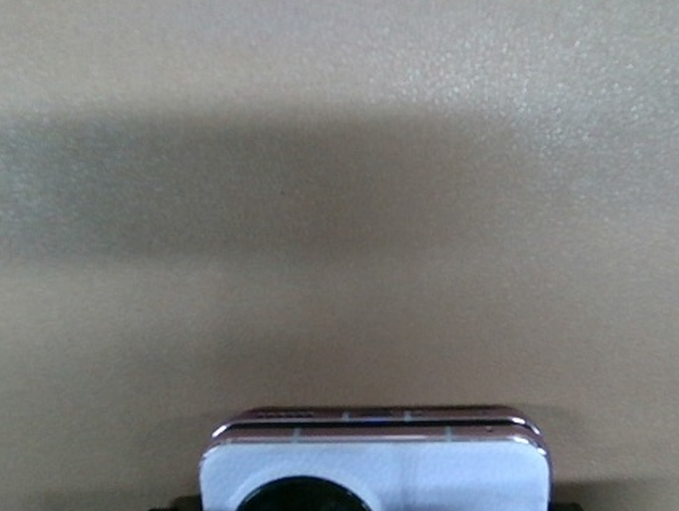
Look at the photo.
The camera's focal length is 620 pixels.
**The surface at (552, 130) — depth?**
4.9 inches

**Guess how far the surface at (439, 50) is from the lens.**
4.9 inches

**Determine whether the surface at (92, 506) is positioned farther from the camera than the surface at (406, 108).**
Yes

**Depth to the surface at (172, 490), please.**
5.8 inches

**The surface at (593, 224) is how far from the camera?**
5.0 inches

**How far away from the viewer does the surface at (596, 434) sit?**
5.3 inches

